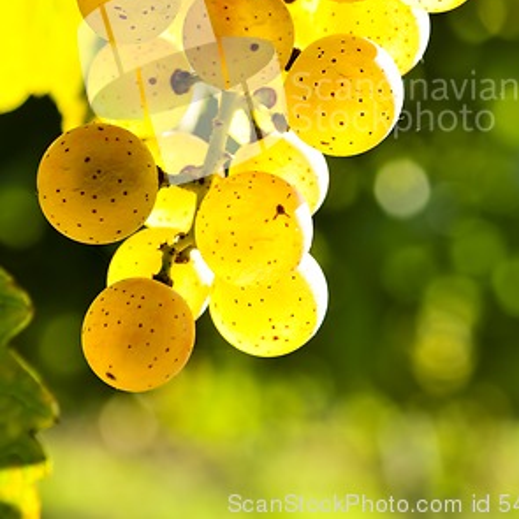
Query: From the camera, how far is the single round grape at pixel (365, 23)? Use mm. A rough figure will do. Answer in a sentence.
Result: It's about 192 mm away.
